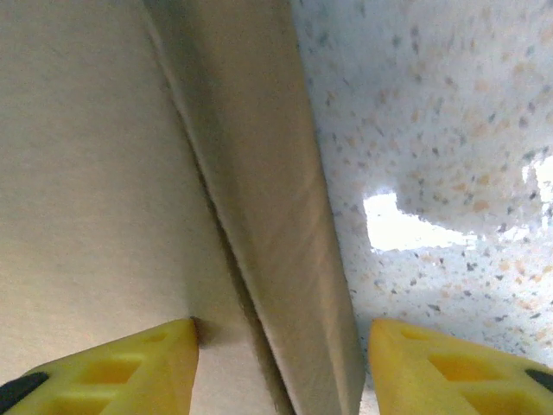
Would you say the spot at pixel column 340, row 329 or the spot at pixel column 502, row 358 is farther from the camera? -> the spot at pixel column 340, row 329
The spot at pixel column 298, row 32 and the spot at pixel column 539, row 34: distance? Round it. -> 6 centimeters
Need depth of the spot at pixel column 423, row 368 from the camera. Round it. -> 6 centimeters
Is the spot at pixel column 298, row 32 more than 20 centimeters from where the picture was taken? Yes or no? -> no
What's the distance to the spot at pixel column 384, row 110 from the camera position? Round it. -> 10 centimeters
Any idea how far the spot at pixel column 185, row 197 is from the spot at pixel column 340, row 329? Round it. -> 9 centimeters
What's the camera depth reading for the spot at pixel column 185, row 197? Round it. -> 8 centimeters
How far is the spot at pixel column 539, row 34 from where the picture was taken? Round it. -> 8 centimeters
